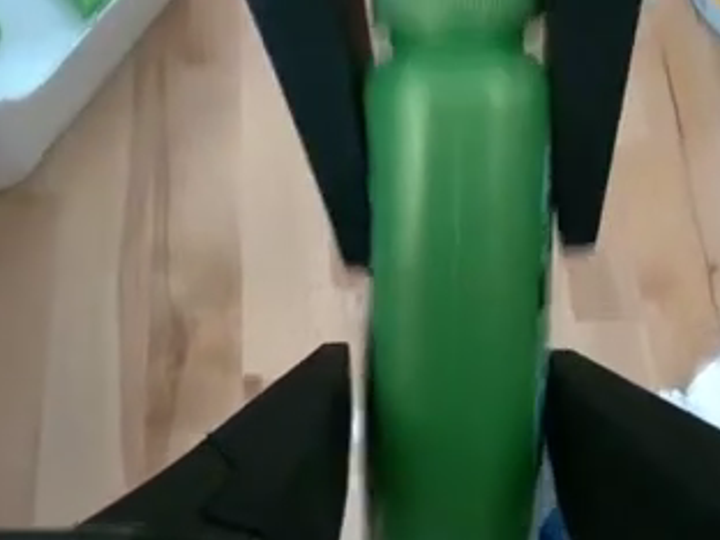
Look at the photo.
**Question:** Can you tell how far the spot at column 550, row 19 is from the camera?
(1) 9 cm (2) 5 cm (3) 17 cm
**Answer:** 1

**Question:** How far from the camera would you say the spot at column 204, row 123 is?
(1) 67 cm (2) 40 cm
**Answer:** 2

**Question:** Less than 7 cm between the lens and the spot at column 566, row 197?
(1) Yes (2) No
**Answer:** 2

